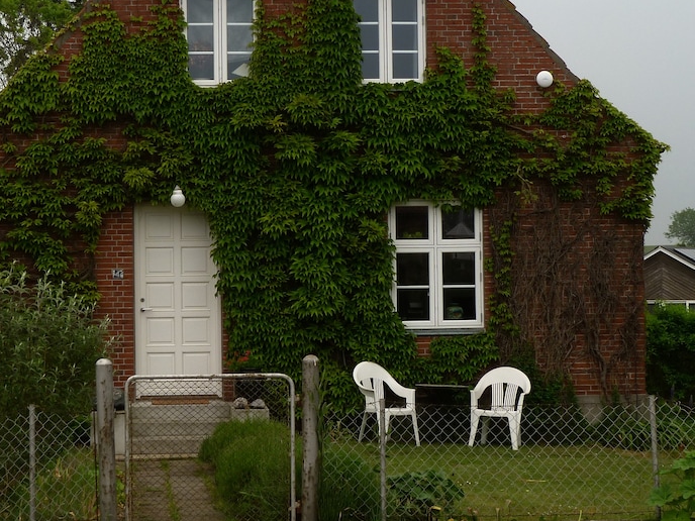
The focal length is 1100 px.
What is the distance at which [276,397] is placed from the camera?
44.7 feet

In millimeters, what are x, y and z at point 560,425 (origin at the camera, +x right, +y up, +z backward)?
(2654, -2065, -14015)

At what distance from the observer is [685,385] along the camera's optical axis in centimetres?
1825

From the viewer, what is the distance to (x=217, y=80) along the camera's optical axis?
14.0 meters

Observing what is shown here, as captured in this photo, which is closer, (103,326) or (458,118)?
(103,326)

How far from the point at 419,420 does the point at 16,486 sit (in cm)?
641

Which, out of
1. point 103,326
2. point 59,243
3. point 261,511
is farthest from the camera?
point 59,243

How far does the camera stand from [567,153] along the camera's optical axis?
14.4m

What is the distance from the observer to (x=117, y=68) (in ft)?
45.1

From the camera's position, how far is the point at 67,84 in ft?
45.0

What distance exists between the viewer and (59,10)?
3345 centimetres

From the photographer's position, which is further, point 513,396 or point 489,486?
point 513,396

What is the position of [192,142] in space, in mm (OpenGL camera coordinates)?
(-1962, 1490, -13806)

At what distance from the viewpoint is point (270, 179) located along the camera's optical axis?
1397cm

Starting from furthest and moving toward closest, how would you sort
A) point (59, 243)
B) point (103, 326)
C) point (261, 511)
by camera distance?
point (59, 243)
point (103, 326)
point (261, 511)

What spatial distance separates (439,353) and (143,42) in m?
5.47

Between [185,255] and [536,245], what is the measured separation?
4539mm

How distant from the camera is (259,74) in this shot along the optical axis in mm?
13913

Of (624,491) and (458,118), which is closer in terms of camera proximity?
(624,491)

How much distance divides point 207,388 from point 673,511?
21.9 feet

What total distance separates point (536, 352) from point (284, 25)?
531 cm

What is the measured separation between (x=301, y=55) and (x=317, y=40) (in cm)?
28

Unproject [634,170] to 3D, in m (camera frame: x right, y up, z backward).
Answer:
(3.72, 1.18, -14.49)
